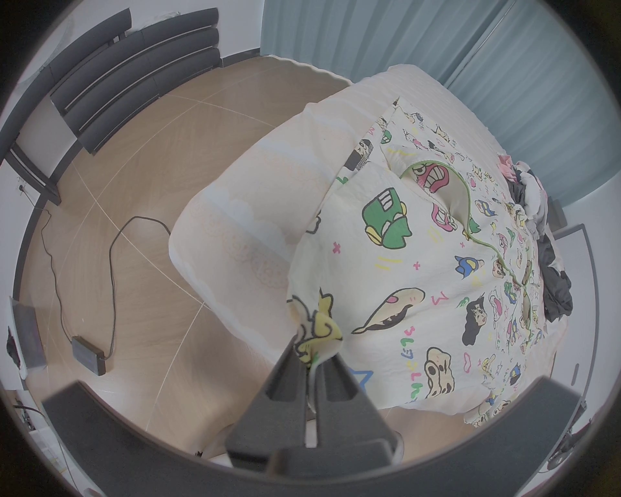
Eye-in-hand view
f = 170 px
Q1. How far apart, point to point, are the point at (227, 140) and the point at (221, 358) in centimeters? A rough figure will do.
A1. 87

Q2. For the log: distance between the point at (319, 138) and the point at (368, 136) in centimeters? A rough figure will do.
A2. 7

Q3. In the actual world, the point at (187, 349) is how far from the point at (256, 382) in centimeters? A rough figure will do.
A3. 24

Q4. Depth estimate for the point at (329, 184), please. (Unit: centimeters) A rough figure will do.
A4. 14

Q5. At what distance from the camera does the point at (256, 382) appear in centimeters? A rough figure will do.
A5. 42

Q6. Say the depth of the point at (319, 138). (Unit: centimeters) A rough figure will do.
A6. 16

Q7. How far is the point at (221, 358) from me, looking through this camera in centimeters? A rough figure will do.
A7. 42

